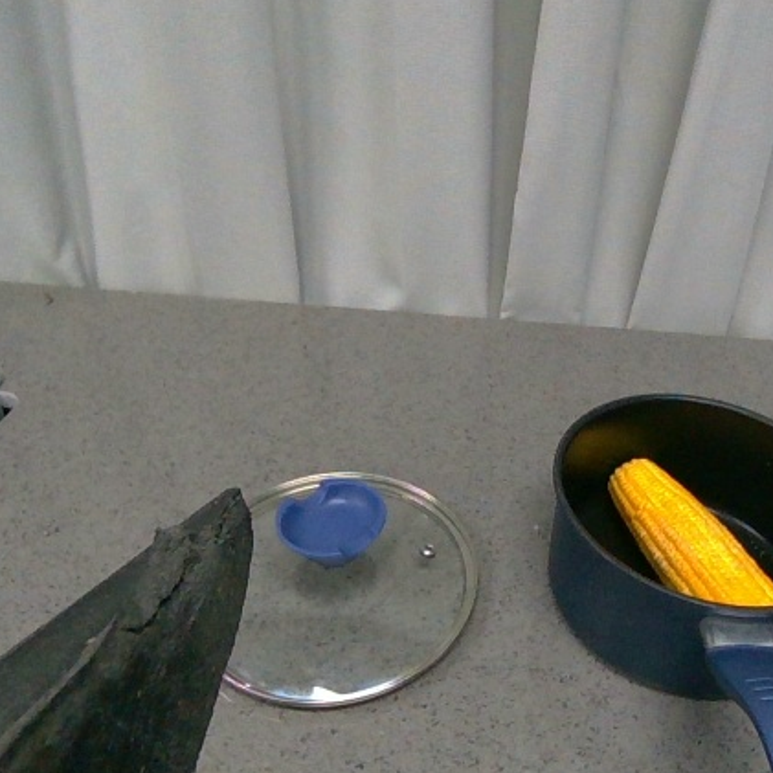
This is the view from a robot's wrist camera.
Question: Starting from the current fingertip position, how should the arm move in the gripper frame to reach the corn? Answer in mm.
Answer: To get to the corn: 104 millimeters to the right, 208 millimeters down and 211 millimeters forward.

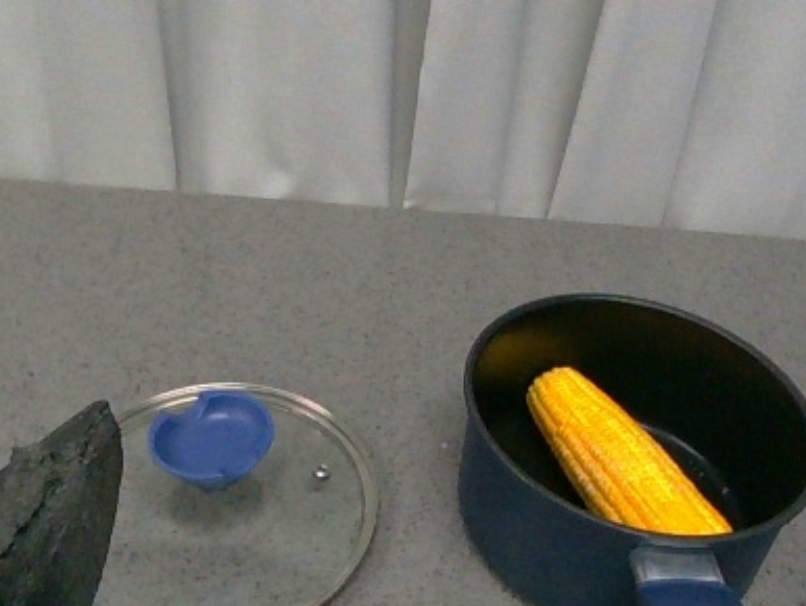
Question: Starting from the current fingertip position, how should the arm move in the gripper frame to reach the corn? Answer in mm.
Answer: To get to the corn: 102 millimeters to the right, 209 millimeters down and 219 millimeters forward.

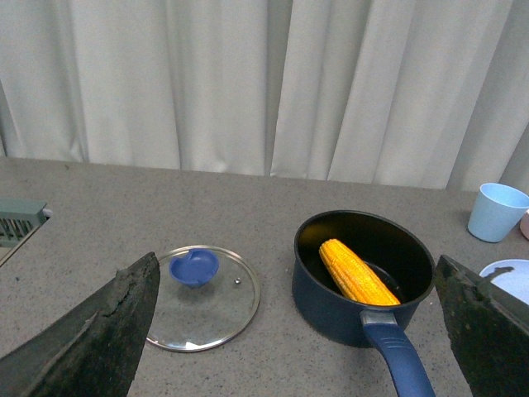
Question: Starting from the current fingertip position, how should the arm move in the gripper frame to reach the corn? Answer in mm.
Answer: To get to the corn: 103 millimeters to the right, 212 millimeters down and 218 millimeters forward.

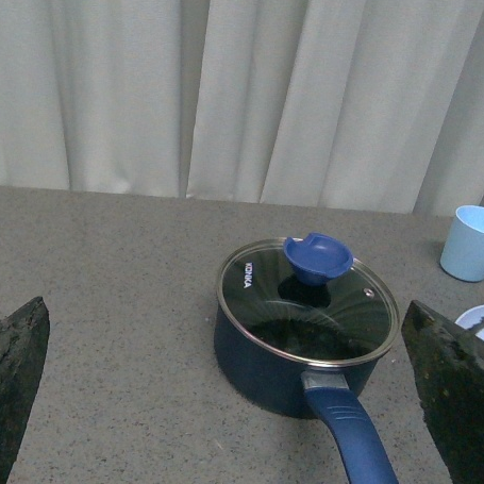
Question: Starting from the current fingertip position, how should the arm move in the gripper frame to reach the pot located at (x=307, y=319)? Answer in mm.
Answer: To get to the pot: 101 millimeters to the right, 186 millimeters down and 210 millimeters forward.

